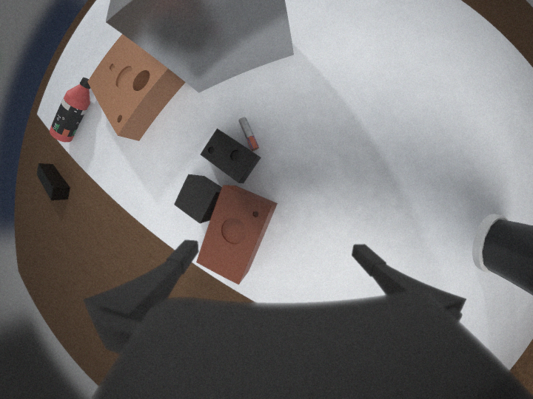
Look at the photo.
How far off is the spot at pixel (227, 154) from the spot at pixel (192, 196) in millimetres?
Approx. 65mm.
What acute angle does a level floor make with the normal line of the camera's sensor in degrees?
Approx. 79°.
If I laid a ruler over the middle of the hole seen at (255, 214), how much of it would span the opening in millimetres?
Approx. 6mm.
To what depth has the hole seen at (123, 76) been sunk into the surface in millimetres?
Approx. 5mm.
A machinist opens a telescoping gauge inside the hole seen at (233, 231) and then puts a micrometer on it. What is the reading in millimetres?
Approx. 29mm.
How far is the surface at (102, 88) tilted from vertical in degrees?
Approx. 90°.
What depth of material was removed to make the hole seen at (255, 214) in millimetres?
Approx. 4mm.
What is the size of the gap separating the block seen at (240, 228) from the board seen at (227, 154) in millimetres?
Approx. 6mm.
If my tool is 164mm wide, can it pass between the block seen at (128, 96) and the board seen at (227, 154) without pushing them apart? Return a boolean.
False
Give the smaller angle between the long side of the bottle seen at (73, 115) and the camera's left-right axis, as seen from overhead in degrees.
Approx. 48°.
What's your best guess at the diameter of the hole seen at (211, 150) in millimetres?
Approx. 9mm.
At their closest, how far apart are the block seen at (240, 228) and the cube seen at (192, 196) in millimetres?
Approx. 5mm.
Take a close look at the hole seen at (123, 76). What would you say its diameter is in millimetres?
Approx. 39mm.
